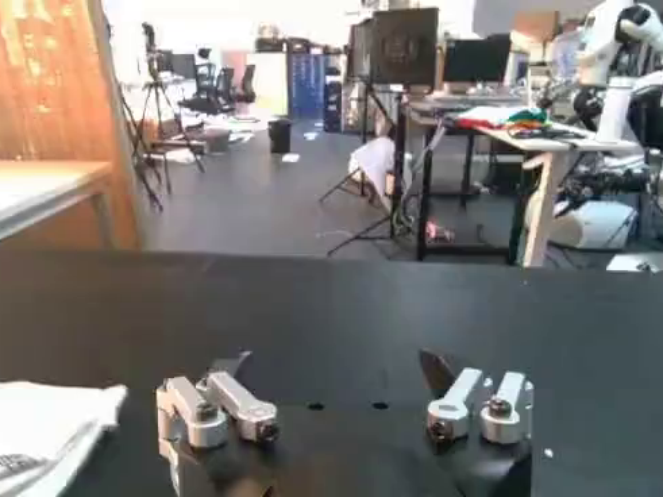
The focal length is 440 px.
closer to viewer the spot at pixel (178,177) vs the spot at pixel (581,101)	The spot at pixel (581,101)
depth to the spot at pixel (173,154)	5.0 m
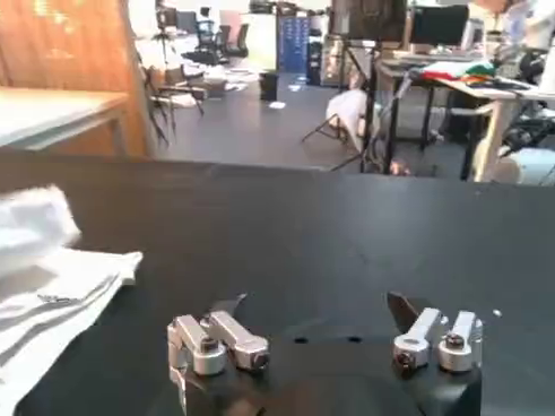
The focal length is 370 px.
closer to viewer the spot at pixel (491,393) vs the spot at pixel (222,129)	The spot at pixel (491,393)
depth to the spot at pixel (129,300)	0.3 m
